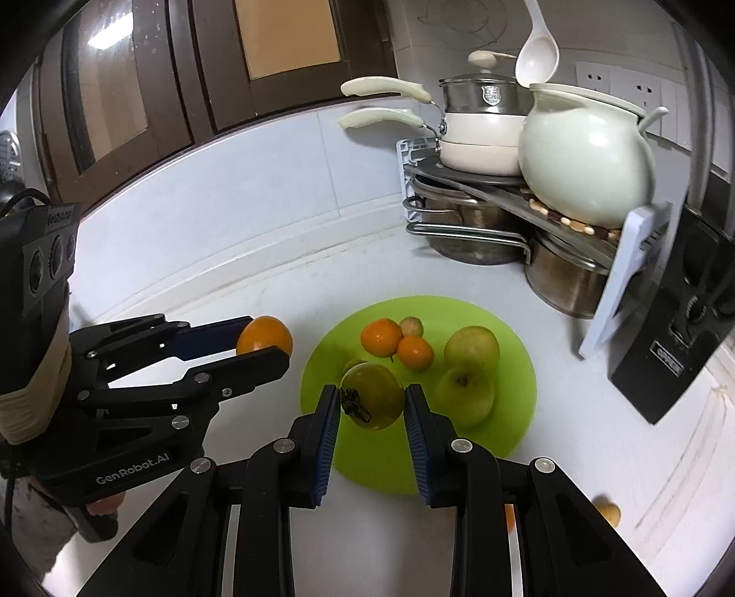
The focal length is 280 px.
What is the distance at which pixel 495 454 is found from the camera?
18.2 centimetres

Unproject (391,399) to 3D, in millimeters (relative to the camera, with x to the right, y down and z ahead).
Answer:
(8, 33, 109)

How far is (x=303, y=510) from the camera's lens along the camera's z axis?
0.605 feet

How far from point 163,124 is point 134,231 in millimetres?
199

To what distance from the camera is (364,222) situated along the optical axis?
0.496m

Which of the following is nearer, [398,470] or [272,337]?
[272,337]

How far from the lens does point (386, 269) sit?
419mm

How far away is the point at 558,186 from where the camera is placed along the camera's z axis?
7.52 inches

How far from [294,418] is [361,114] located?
16.23 inches

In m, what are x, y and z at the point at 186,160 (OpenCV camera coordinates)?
(-0.291, -0.244, 0.324)

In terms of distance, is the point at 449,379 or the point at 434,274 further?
the point at 434,274

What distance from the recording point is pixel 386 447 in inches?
8.39

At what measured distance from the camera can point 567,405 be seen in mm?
212

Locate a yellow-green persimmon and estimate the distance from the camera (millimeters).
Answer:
(373, 396), 107 millimeters

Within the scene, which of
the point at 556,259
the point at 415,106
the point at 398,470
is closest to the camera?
the point at 398,470

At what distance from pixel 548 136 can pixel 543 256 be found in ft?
0.499

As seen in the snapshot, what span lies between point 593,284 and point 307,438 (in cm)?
32.6

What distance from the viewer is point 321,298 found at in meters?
0.390
